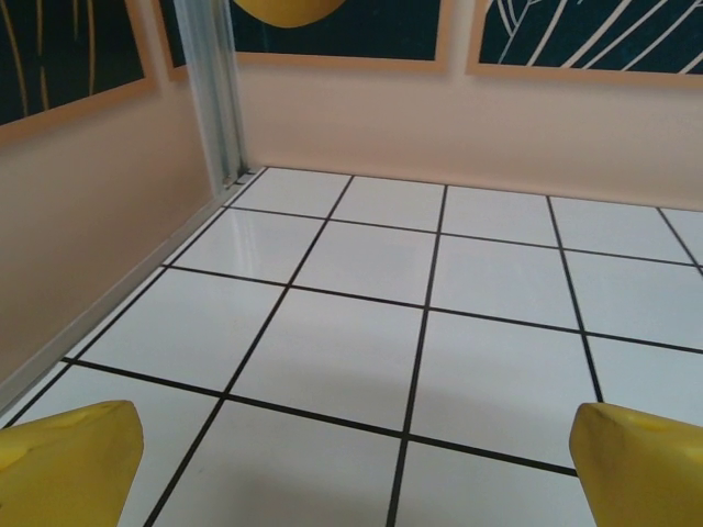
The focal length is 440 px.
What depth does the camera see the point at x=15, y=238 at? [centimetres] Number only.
29.1
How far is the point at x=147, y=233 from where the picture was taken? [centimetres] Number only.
40.7
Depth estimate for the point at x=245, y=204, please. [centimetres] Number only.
42.1
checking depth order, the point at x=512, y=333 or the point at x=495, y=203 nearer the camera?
point at x=512, y=333
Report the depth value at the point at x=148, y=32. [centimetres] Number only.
39.3
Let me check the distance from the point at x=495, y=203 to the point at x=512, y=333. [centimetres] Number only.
18.0
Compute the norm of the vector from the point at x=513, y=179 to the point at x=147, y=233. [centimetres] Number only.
37.8
